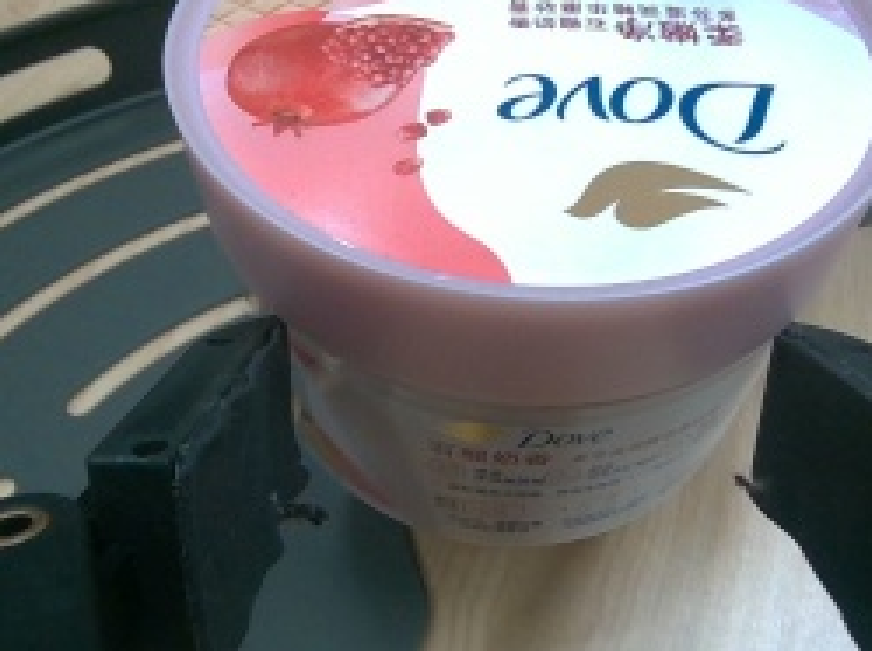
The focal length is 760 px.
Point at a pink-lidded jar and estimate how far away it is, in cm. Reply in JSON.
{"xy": [544, 131], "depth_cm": 8.1}
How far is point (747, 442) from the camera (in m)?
0.191
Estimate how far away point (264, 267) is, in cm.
8.5
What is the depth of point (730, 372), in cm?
9.0
